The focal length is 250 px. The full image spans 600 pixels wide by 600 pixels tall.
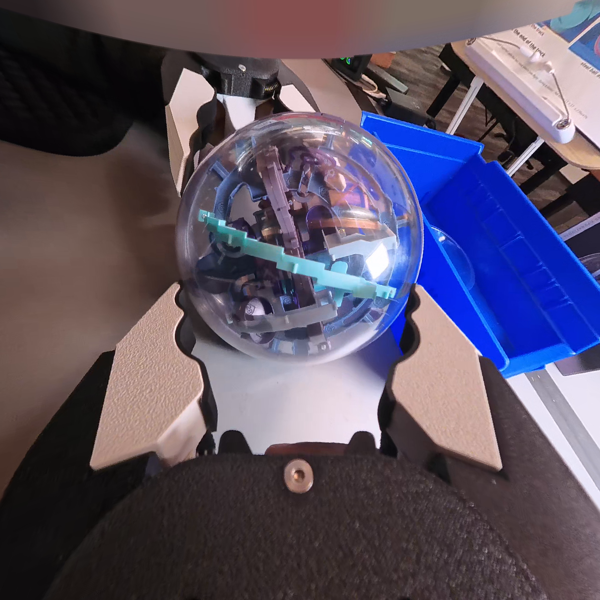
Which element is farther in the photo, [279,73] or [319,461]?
[279,73]

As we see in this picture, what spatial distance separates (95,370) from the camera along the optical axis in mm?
77

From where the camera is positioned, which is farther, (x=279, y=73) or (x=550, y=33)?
(x=550, y=33)

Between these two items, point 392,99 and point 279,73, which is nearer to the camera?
point 279,73

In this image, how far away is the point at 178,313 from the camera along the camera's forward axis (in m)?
0.101

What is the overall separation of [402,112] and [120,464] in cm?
71.2

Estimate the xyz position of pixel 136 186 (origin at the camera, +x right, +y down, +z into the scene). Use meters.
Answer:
(-0.166, -0.116, 0.256)

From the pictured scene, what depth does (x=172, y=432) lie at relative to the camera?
6.1 cm

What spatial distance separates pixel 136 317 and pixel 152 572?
194 millimetres

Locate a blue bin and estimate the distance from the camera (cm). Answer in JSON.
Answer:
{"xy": [506, 259], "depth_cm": 33.4}

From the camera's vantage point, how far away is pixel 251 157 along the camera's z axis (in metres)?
0.126

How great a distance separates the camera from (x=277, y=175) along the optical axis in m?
0.125

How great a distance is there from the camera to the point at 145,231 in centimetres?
23.6

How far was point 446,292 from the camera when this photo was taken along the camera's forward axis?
0.666ft

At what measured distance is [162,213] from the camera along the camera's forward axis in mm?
251

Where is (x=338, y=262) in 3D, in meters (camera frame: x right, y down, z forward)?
(0.018, -0.018, 0.120)

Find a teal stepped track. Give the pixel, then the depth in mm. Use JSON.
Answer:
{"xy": [298, 263], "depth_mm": 112}

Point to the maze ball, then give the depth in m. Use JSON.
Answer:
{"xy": [298, 237], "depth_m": 0.125}

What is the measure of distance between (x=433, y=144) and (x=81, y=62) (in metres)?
0.404

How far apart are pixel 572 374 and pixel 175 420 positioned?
47.9cm
